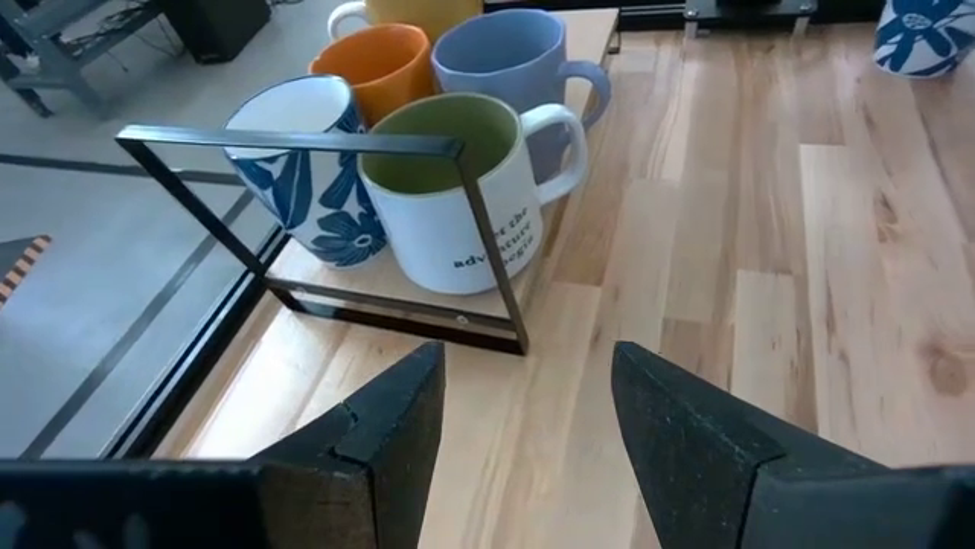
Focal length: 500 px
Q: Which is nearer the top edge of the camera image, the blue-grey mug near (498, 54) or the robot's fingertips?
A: The blue-grey mug near (498, 54)
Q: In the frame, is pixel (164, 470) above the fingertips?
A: No
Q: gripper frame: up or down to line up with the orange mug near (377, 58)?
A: Up
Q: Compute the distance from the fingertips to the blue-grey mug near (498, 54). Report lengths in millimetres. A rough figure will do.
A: Roughly 303 mm
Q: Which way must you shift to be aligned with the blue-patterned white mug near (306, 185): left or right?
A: Left
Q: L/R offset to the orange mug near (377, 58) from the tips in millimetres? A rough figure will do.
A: 96 mm left
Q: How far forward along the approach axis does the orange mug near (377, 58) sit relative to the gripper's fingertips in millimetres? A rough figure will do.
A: Roughly 304 mm
